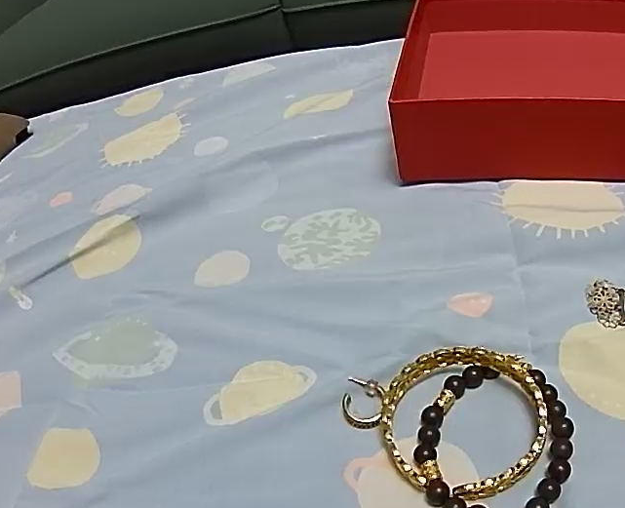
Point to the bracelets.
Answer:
(482,434)

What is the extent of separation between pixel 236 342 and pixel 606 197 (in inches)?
7.65

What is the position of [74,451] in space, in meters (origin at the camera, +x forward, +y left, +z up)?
(0.234, 0.104, -0.078)

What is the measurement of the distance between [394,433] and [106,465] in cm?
11.7

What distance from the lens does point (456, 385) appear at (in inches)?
8.33

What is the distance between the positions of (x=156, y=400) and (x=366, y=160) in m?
0.182

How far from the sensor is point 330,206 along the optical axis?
32.4 cm

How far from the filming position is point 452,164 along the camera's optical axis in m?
0.307

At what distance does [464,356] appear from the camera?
218mm

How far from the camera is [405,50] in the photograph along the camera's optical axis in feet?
1.161

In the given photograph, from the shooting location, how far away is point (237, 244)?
31.8 cm

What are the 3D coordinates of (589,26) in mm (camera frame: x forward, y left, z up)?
(448, -220, 202)

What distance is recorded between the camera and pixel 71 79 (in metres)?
1.099

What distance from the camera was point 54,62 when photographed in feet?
3.561

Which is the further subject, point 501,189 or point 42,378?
point 501,189

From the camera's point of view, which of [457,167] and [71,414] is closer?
[71,414]

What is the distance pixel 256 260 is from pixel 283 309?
1.64 inches

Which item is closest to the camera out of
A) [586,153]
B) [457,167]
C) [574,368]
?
[574,368]
